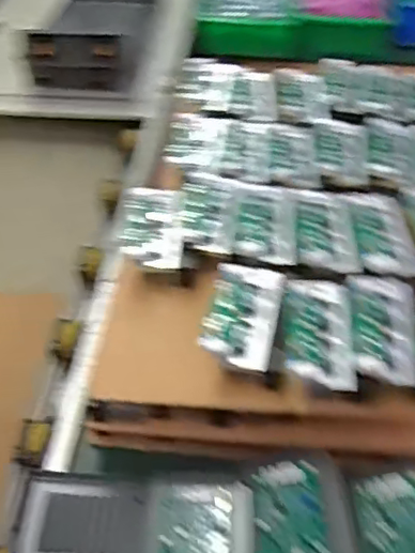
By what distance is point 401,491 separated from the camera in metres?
0.587

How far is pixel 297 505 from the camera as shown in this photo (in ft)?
1.937

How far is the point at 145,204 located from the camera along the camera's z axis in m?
0.752

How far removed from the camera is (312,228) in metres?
0.718

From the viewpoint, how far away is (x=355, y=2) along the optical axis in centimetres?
123.6

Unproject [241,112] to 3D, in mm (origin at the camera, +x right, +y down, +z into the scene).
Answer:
(46, -224, 910)

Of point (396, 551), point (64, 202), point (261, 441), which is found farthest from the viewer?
point (64, 202)

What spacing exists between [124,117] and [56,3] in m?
0.442

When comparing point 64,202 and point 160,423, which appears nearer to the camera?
point 160,423

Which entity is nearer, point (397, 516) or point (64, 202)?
point (397, 516)

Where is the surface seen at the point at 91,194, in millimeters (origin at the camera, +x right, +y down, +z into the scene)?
(-190, -134, 1084)

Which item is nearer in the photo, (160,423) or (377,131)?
(160,423)

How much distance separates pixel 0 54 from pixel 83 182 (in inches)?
13.01

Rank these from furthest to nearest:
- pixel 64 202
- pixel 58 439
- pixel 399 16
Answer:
pixel 399 16 > pixel 64 202 > pixel 58 439

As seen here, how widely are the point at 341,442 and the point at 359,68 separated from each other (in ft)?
1.965

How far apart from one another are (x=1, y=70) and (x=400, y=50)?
2.454ft

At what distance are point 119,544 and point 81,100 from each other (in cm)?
83.5

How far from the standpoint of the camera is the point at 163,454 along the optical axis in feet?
2.319

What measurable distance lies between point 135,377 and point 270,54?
0.829 m

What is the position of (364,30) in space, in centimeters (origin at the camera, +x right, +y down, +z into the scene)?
(29.1, -45.5, 123.6)

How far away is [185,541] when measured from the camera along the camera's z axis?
0.593 metres

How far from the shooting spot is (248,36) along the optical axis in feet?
4.046

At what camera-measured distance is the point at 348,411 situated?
618 millimetres
